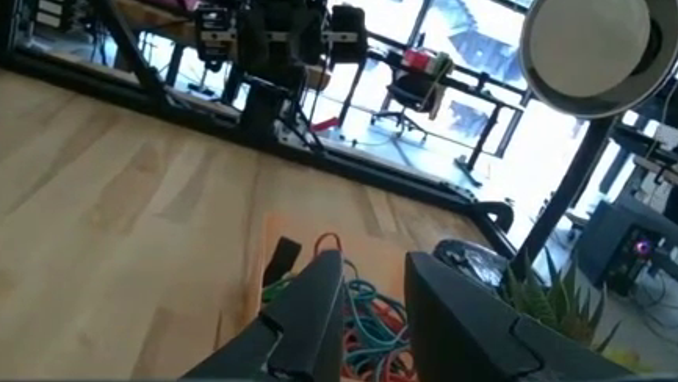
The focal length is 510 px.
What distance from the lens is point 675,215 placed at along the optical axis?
11.205 feet

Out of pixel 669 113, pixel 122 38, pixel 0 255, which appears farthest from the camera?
pixel 669 113

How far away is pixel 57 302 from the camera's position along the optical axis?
0.326 meters

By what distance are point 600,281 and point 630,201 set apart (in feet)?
2.027

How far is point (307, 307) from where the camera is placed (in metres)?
0.076

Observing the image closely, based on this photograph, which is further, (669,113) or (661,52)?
(669,113)

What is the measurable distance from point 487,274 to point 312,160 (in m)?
0.325

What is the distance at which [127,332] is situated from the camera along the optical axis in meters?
0.325

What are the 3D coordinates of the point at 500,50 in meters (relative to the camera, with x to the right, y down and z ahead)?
(1.380, -1.200, 4.364)

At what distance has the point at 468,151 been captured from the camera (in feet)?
14.129

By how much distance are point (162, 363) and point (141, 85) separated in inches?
20.31

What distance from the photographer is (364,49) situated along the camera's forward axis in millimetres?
565

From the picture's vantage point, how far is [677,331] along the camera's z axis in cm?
304.9

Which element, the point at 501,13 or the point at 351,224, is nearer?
the point at 351,224

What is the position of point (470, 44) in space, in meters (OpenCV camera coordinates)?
(1.117, -1.244, 4.334)

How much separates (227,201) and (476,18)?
4.209m

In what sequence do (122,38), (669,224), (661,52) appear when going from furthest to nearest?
(669,224)
(122,38)
(661,52)

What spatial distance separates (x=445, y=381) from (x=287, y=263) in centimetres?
32.3

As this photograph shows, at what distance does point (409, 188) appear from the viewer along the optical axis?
0.802 metres

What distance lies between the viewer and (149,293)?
1.211 ft

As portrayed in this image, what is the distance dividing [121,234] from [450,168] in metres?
3.829

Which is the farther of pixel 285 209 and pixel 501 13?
pixel 501 13

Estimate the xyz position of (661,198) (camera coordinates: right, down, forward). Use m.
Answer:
(2.220, 0.049, 3.491)
